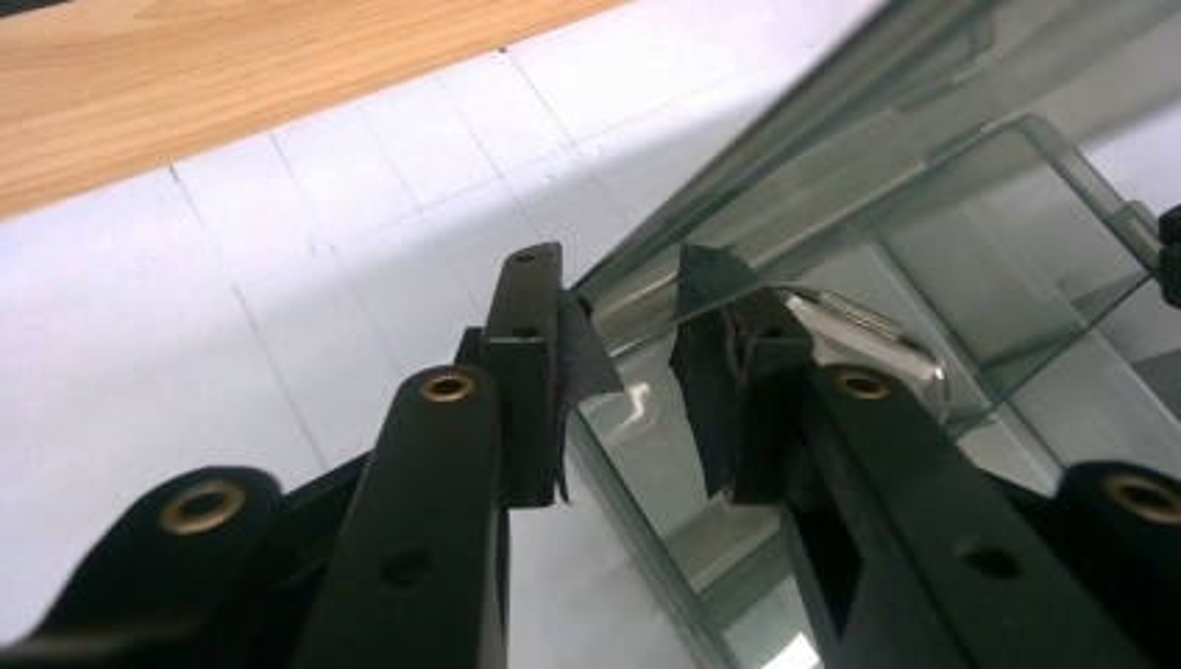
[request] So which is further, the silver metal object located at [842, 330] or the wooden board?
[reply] the wooden board
